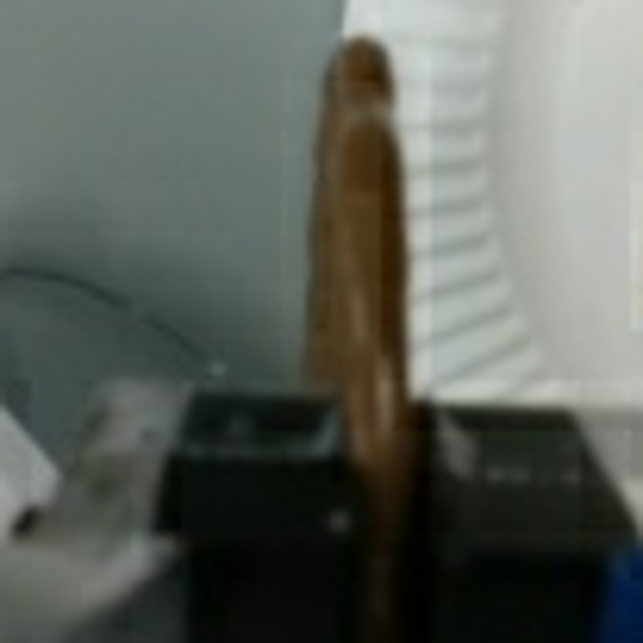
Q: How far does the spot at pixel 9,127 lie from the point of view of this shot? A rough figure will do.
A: Approx. 27 centimetres
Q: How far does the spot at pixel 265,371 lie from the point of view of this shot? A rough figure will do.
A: Approx. 24 centimetres
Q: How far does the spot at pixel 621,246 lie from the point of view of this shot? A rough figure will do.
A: Approx. 19 centimetres
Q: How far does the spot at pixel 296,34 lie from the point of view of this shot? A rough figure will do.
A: Approx. 22 centimetres
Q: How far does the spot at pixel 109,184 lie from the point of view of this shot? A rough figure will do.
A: Approx. 26 centimetres
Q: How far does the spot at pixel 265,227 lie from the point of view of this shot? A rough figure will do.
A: Approx. 24 centimetres
